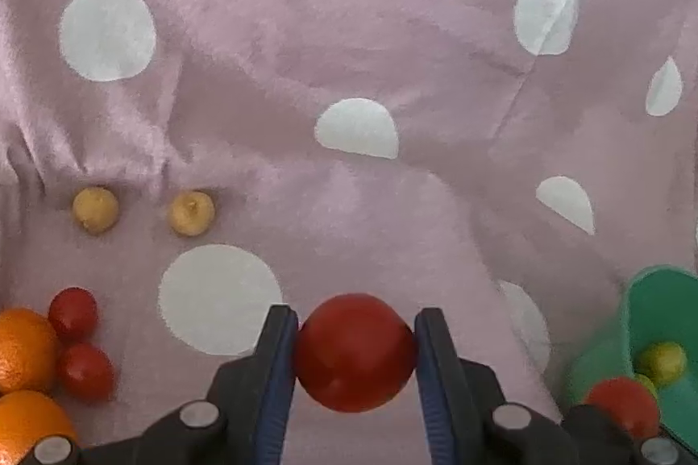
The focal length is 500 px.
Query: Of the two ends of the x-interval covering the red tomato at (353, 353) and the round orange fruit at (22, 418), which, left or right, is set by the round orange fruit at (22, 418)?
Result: Left
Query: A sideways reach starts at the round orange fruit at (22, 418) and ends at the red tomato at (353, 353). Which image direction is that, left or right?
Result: Right
